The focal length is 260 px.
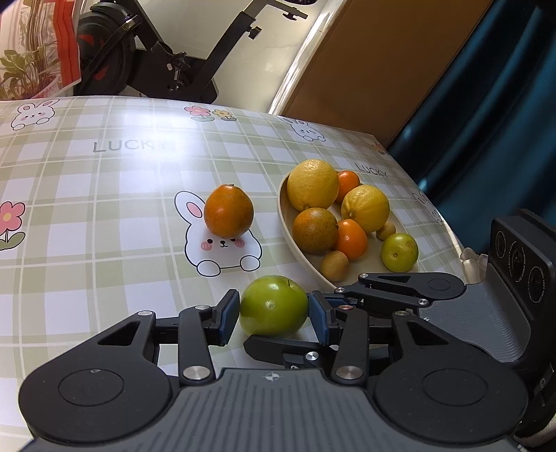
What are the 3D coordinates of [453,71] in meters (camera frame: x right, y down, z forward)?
(0.468, -0.425, 0.449)

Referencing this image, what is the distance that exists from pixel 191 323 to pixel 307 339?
0.438 ft

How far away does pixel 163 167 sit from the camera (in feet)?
0.812

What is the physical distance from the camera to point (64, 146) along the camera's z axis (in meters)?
0.204

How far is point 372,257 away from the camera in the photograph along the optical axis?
28.9 cm

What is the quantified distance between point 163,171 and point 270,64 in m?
1.057

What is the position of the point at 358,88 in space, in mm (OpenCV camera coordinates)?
(217, -371, 560)

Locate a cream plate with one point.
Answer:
(288, 229)

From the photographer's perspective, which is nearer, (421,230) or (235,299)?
(235,299)

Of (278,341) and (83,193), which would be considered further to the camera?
(83,193)

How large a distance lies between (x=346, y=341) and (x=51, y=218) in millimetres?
229

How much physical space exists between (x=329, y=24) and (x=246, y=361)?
0.682 meters

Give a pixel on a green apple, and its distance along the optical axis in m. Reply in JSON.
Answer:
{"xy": [274, 305], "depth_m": 0.146}

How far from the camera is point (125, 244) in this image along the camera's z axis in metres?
0.181

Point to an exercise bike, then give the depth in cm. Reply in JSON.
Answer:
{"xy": [166, 52], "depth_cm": 59.2}

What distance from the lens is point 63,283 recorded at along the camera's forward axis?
0.452 ft

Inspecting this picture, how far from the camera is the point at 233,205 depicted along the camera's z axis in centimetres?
20.1

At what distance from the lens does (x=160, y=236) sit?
7.84 inches

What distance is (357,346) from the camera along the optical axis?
2.78 inches

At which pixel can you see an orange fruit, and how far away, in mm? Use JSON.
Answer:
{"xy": [228, 210], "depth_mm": 200}

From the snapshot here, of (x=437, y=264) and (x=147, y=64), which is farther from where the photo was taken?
(x=147, y=64)
